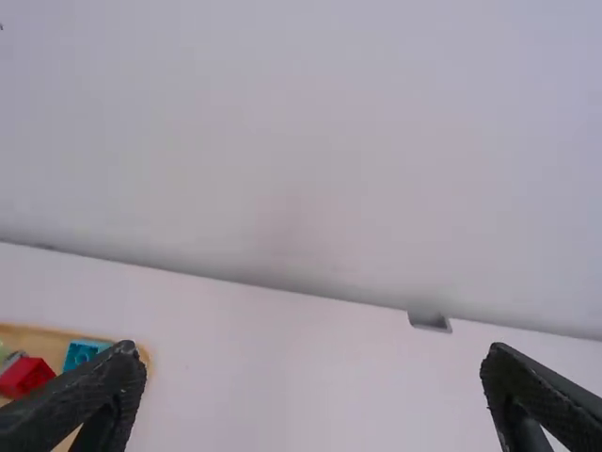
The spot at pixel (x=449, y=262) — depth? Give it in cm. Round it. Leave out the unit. 54
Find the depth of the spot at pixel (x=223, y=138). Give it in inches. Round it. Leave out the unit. 17
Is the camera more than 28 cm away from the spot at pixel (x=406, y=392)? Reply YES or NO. YES
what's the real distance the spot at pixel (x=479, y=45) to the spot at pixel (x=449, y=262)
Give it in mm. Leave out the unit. 293
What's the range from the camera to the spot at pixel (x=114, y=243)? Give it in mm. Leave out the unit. 534
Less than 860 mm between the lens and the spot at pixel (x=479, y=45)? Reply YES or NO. YES
